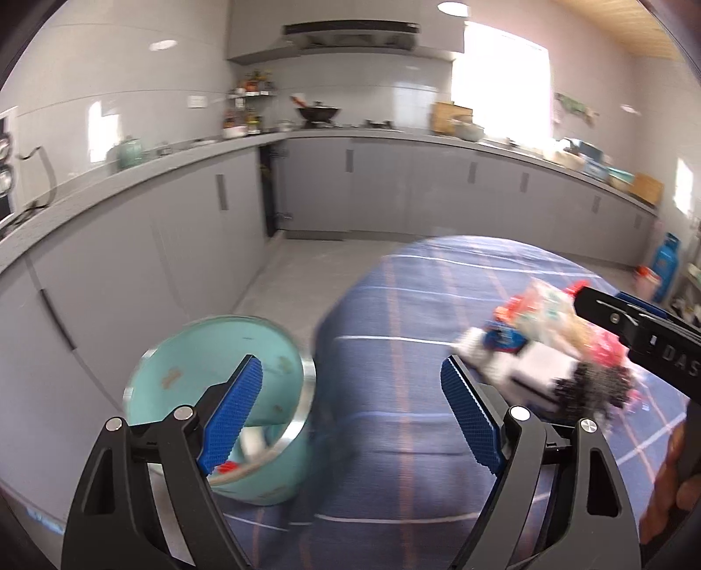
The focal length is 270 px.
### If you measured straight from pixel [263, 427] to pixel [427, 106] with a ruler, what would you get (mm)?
Approximately 2332 millimetres.

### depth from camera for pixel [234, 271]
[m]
1.141 metres, roughly.

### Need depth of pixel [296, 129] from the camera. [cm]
Roughly 164.0 centimetres from the viewpoint.

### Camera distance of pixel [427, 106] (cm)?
Somewhere near 177.7 centimetres.

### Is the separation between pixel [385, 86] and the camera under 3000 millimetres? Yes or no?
Yes.

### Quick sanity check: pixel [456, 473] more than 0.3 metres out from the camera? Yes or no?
No.

